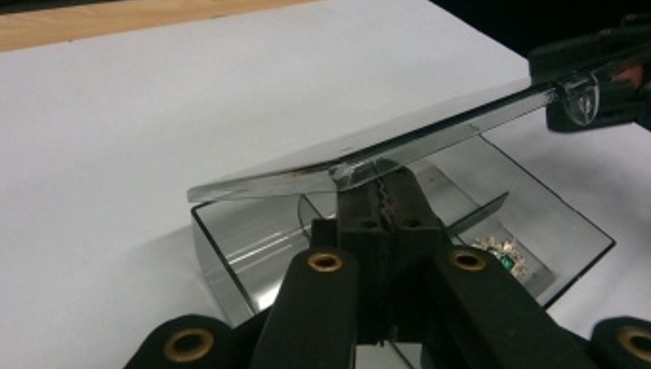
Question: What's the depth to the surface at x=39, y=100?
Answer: 27.5 centimetres

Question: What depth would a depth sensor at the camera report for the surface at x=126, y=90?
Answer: 29.9 centimetres

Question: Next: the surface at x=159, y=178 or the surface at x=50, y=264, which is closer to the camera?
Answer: the surface at x=50, y=264

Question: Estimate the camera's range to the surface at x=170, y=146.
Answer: 26.8 centimetres

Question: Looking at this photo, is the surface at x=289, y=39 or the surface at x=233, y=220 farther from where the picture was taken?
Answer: the surface at x=289, y=39

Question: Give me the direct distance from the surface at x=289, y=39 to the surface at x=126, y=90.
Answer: 16.0 centimetres

